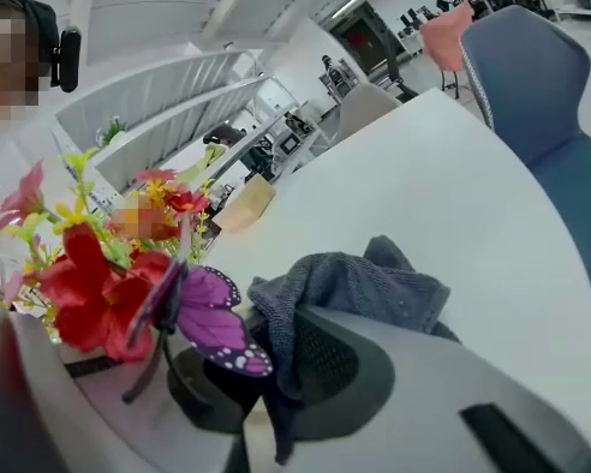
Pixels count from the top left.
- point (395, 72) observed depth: 0.898 metres
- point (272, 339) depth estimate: 0.095 metres
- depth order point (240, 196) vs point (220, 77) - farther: point (220, 77)
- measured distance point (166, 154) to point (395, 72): 1.904 metres
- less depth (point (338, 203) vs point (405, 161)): point (405, 161)
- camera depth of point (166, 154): 1.214 metres
